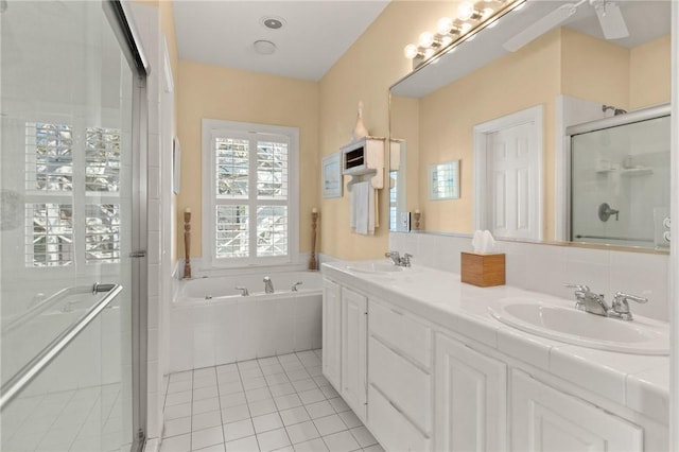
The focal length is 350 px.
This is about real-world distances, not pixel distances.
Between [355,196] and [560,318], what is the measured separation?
77.2 inches

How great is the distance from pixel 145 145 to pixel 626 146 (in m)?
1.99

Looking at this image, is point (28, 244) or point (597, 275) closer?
point (28, 244)

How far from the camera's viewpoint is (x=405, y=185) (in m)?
2.38

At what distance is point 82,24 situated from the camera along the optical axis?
1.00m

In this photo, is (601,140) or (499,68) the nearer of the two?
(601,140)

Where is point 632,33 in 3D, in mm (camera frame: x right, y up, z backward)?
(998, 655, -1181)

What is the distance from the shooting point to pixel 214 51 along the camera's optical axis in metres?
3.30

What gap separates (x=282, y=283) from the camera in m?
3.80

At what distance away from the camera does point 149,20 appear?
67.4 inches

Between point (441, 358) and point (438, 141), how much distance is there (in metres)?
1.32

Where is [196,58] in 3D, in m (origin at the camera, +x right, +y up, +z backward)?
(-1.42, 1.66, -3.45)

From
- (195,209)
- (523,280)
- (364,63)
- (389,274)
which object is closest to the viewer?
(523,280)

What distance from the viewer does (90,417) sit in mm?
1054

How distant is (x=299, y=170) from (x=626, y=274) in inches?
129

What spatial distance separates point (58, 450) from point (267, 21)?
9.64 ft

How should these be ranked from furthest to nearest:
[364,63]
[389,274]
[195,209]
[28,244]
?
[195,209]
[364,63]
[389,274]
[28,244]

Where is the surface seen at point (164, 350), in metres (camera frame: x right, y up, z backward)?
(-1.25, -0.89, -2.48)

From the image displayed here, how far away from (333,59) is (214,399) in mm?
3140

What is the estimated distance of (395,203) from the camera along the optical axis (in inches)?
98.4

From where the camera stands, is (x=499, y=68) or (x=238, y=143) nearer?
(x=499, y=68)

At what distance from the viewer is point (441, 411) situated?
121 centimetres

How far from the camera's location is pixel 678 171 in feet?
1.61
